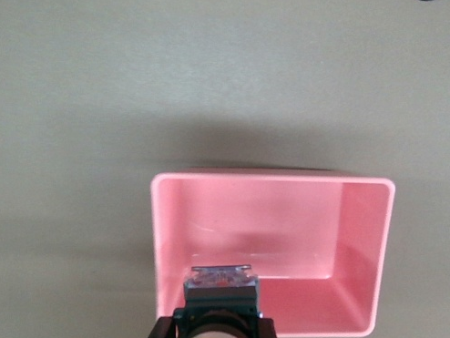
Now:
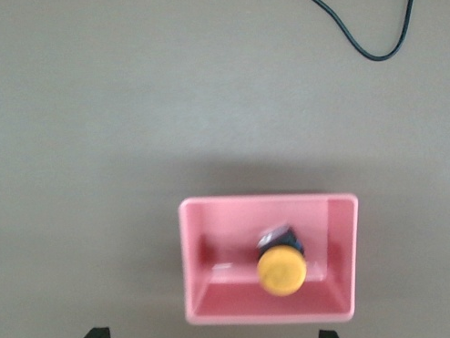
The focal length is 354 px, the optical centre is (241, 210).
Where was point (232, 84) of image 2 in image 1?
[230, 17]
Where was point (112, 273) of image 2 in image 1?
[61, 264]
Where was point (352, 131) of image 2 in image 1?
[381, 94]
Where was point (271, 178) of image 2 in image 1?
[273, 149]
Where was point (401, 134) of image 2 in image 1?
[442, 101]
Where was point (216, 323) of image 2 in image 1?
hidden
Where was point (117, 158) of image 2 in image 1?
[67, 110]
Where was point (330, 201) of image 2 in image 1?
[347, 184]
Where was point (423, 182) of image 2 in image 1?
out of view
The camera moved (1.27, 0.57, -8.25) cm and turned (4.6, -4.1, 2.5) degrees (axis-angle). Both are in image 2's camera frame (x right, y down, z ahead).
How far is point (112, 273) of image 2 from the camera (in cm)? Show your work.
Same point in image 1: (61, 264)
Lens distortion: small
Corrected for the turn = (61, 264) rotated by (-4.6, 4.1, -2.5) degrees = (92, 298)
Shift in y = 298 - 273 = 25 px
Pixels from centre = 298 - 210 = 88 px
Depth = (focal length * move down - pixels from centre * move ahead) / shift = (354 * 0.57 - 88 * (-8.25)) / 25 = (201.78 - (-726)) / 25 = 927.78 / 25 = 37.1 cm
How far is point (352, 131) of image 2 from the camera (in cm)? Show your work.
Same point in image 1: (381, 94)
Lens distortion: small
Corrected for the turn = (381, 94) rotated by (-4.6, 4.1, -2.5) degrees = (403, 115)
Shift in x = 403 - 352 = 51 px
Pixels from centre = 403 - 241 = 162 px
Depth = (focal length * move right - pixels from centre * move ahead) / shift = (354 * 1.27 - 162 * (-8.25)) / 51 = (449.58 - (-1336.5)) / 51 = 1786.08 / 51 = 35.0 cm
